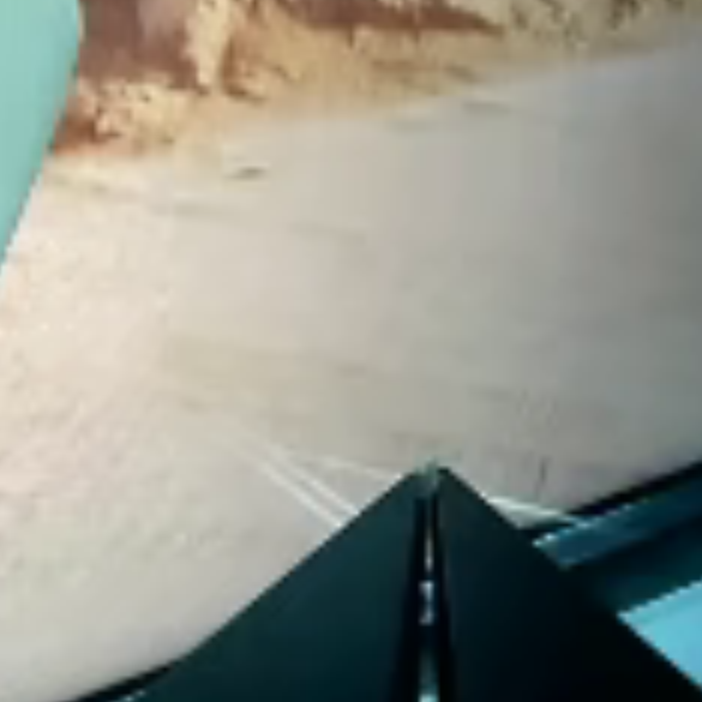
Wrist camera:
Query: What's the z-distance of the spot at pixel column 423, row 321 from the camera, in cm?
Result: 39.3 cm
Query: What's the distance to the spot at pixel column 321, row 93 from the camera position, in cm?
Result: 36.7 cm
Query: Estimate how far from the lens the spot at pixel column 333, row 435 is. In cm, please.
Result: 38.9 cm
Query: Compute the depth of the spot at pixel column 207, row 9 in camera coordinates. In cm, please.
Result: 35.0 cm
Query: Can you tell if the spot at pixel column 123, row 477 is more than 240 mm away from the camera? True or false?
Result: true
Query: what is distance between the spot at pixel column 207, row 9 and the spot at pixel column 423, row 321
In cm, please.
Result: 10.2 cm
